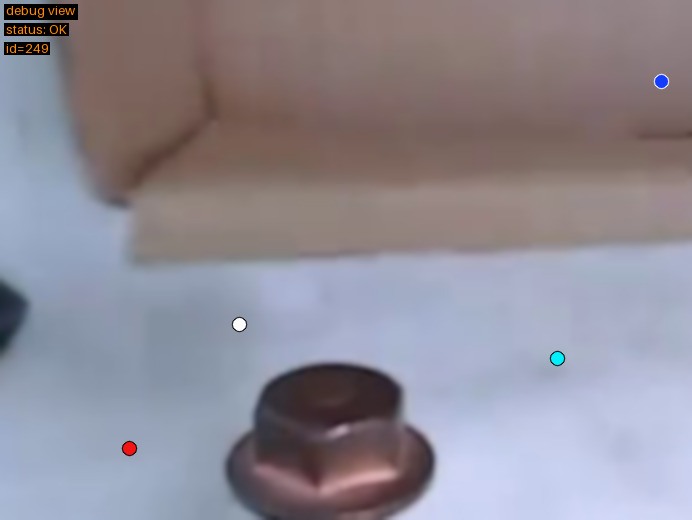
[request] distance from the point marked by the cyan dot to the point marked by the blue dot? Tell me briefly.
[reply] Looks like 3.9 centimeters.
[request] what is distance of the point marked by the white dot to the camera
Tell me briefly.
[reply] Close to 15.4 centimeters.
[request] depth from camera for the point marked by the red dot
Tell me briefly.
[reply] Maybe 15.8 centimeters.
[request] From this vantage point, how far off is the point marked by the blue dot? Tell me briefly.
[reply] The depth is 14.5 centimeters.
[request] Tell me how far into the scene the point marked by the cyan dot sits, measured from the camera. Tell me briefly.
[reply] Its depth is about 15.2 centimeters.
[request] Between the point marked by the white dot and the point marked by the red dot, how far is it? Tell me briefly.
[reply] Somewhere around 2.5 centimeters.
